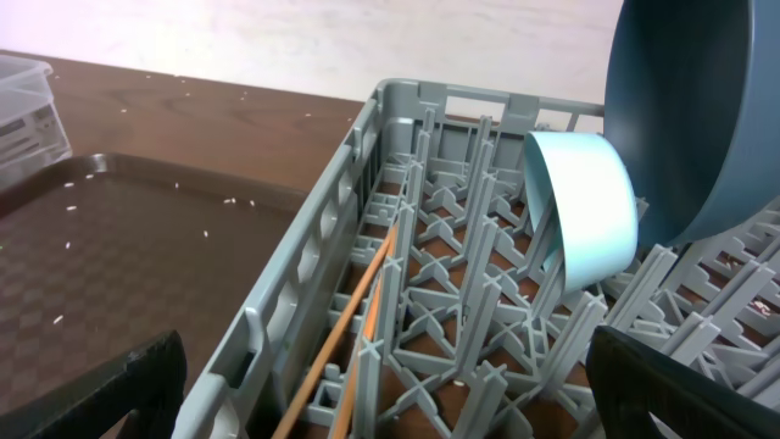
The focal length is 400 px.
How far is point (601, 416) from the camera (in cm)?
8.8
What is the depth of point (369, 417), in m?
0.198
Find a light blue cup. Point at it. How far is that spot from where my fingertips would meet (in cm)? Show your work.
Where the fingertips would meet: at (385, 362), depth ≈ 9.5 cm
Light blue cup: at (575, 170), depth ≈ 23.8 cm
Forward = object depth − fingertip depth = 23.8 − 9.5 = 14.3 cm
Right of the fingertips ≈ 11.5 cm
Down from the fingertips ≈ -6.3 cm
Straight-line distance = √(forward² + right² + down²) = √(14.3² + 11.5² + (-6.3)²) = 19.4 cm
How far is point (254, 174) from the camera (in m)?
0.435
